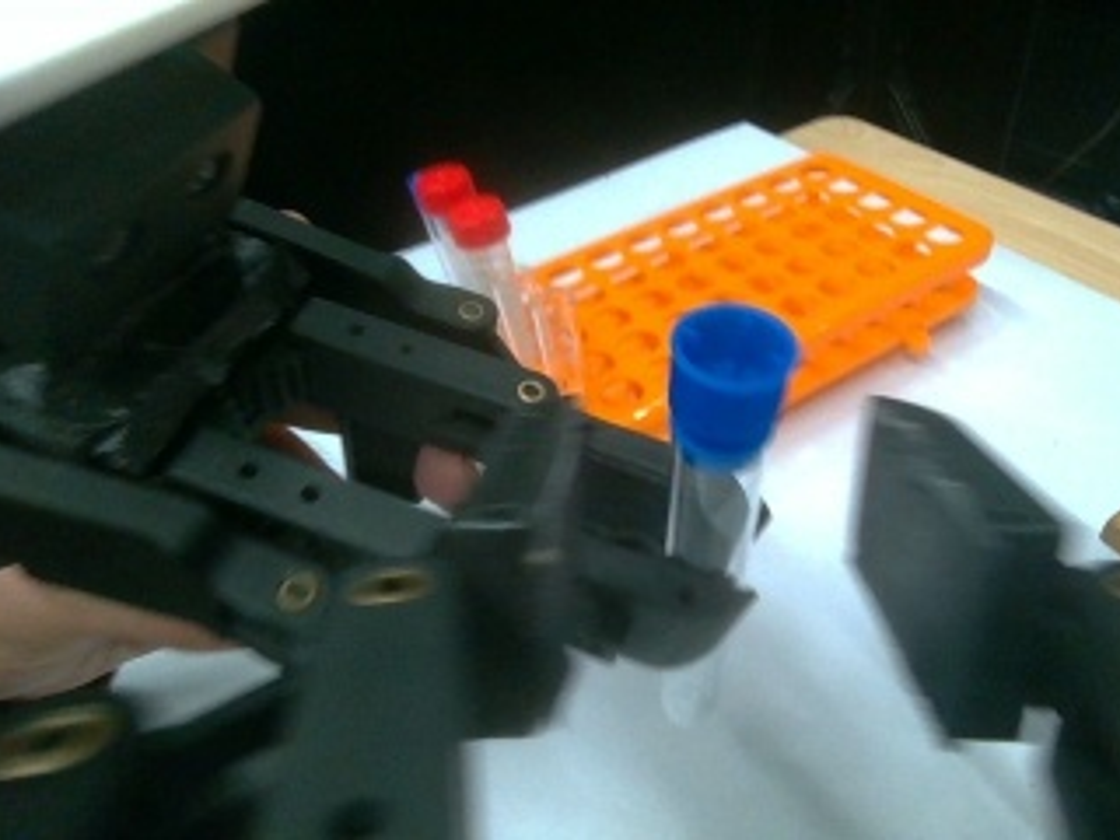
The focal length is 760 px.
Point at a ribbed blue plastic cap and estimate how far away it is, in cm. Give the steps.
Location: (733, 341)
Endpoints: (733, 306), (733, 467)
Size in the image = 467 - 306 = 161 px
Actual size ≈ 2.3 cm
Distance = focal length × actual size / size in the image = 760 × 2.3 / 161 = 10.9 cm
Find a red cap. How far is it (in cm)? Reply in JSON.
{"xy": [481, 215], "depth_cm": 26.4}
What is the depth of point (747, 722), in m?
0.25
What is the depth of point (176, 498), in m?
0.11
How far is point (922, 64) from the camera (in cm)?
142.4
